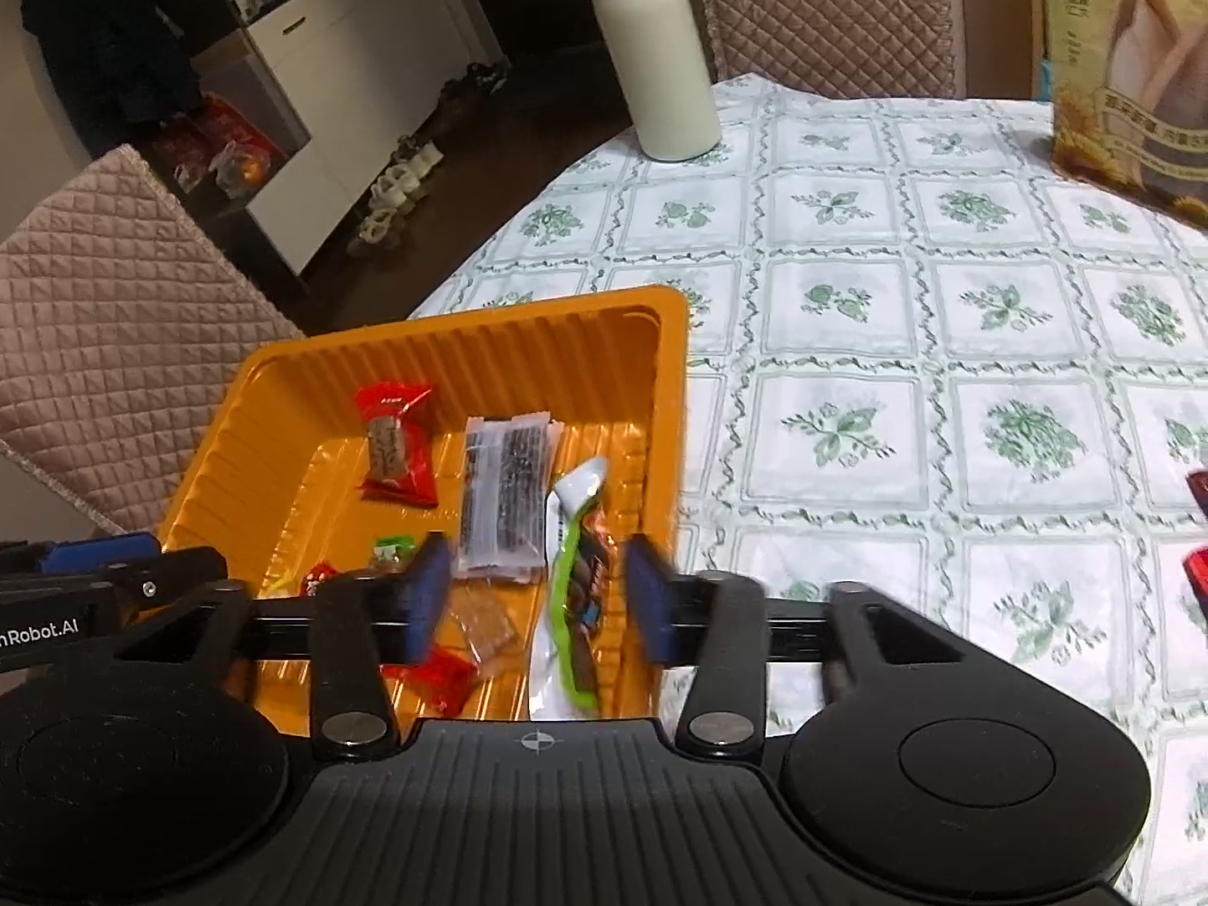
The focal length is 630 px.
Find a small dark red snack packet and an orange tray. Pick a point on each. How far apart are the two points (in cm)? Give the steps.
Small dark red snack packet: at (392, 409), depth ~ 32.1 cm
Orange tray: at (270, 492), depth ~ 35.2 cm
Offset in the image plane ~ 10.0 cm
Depth offset = 35.2 - 32.1 = 3.1 cm
Total distance = sqrt(offset in the image plane**2 + depth offset**2) = sqrt(10.0**2 + 3.1**2) = 10.5 cm
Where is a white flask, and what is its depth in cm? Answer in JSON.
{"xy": [643, 8], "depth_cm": 36.4}
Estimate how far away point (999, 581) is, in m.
0.19
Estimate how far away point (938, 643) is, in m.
0.07
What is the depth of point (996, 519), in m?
0.21
